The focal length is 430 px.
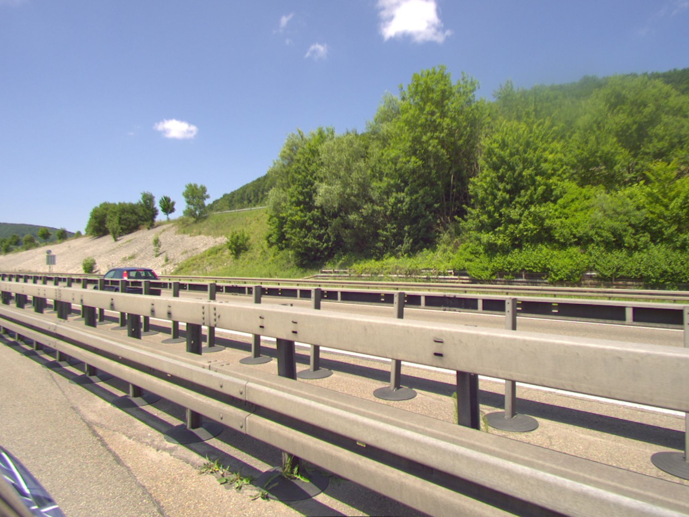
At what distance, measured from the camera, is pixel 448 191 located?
33.6 m

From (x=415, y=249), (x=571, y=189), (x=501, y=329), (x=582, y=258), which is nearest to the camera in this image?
(x=501, y=329)

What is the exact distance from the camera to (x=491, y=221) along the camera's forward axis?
23002 millimetres

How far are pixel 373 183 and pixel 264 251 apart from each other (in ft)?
48.5

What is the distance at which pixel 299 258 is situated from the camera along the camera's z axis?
3374 centimetres

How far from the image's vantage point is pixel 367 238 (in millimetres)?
30096

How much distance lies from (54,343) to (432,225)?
23.1m

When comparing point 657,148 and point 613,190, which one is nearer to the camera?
point 657,148

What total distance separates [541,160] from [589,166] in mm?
2552

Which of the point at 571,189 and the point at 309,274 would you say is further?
the point at 309,274

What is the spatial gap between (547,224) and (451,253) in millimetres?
6133

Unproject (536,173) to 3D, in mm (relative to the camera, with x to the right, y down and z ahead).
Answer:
(10168, -4375, 22493)

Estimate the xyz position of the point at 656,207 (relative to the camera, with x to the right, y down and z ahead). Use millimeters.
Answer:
(13542, -2167, 18327)

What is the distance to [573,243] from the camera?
20256 millimetres

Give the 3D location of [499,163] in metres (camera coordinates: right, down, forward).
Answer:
(8.37, -4.96, 22.95)

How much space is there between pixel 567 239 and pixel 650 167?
6.92 m

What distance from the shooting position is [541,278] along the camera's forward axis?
68.7 feet

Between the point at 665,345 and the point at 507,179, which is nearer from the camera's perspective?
the point at 665,345

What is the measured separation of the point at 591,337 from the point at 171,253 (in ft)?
186

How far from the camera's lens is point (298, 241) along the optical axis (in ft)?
108

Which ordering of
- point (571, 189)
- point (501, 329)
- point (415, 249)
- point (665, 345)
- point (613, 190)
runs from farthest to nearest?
point (415, 249)
point (613, 190)
point (571, 189)
point (501, 329)
point (665, 345)

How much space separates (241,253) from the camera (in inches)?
1743

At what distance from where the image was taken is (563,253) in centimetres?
2042
